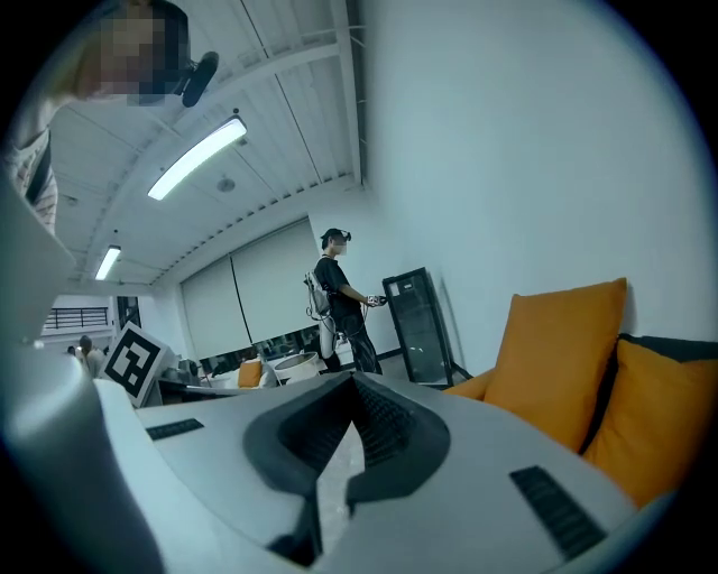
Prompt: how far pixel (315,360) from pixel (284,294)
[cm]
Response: About 118.2 cm, straight-line.

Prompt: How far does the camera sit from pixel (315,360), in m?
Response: I'd estimate 2.254 m.

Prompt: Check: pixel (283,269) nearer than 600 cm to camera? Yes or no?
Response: yes

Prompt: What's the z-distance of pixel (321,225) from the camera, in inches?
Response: About 95.3 in.

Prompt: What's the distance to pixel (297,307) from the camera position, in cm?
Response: It's roughly 265.7 cm from the lens.

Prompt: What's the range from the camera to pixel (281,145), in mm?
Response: The camera is 1444 mm from pixel (281,145).

